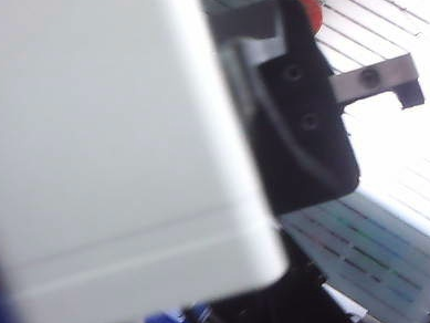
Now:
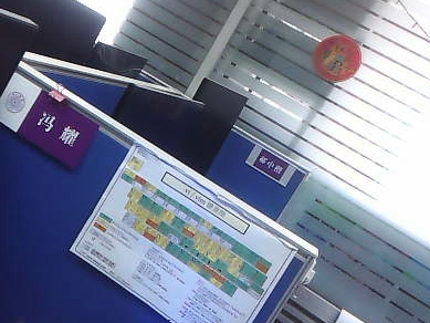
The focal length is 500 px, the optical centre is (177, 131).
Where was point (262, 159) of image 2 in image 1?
hidden
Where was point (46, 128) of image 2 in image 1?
out of view
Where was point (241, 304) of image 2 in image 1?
hidden
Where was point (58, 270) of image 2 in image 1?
out of view
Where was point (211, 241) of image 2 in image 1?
hidden
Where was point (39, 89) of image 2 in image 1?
out of view
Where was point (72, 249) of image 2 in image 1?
hidden
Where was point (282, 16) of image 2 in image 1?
out of view
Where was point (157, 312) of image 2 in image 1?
hidden
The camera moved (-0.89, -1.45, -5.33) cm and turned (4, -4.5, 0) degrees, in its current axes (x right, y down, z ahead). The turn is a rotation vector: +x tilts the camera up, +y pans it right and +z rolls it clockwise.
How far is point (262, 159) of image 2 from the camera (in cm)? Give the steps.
In image 1: hidden, so can't triangulate
Estimated depth ≈ 194.9 cm
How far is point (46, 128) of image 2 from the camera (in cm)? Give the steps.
In image 1: out of view, so can't triangulate
Estimated depth ≈ 83.2 cm
